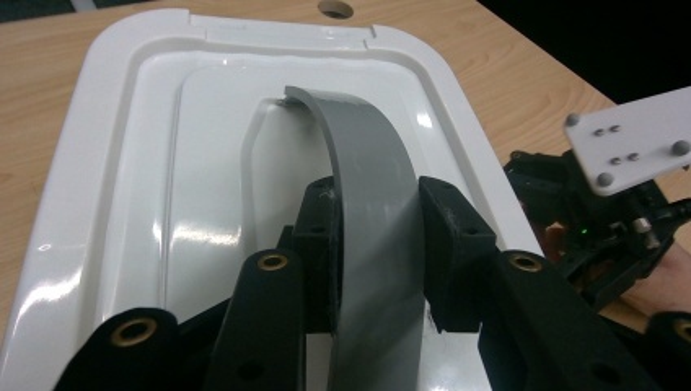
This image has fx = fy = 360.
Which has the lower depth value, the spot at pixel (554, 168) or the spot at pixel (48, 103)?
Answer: The spot at pixel (554, 168)
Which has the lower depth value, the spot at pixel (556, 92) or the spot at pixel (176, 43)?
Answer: The spot at pixel (176, 43)
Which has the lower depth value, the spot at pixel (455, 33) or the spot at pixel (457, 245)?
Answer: The spot at pixel (457, 245)
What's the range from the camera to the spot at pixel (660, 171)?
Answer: 0.170 m
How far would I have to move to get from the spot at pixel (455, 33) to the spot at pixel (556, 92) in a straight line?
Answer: 0.160 m
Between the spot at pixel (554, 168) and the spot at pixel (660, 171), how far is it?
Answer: 0.073 m
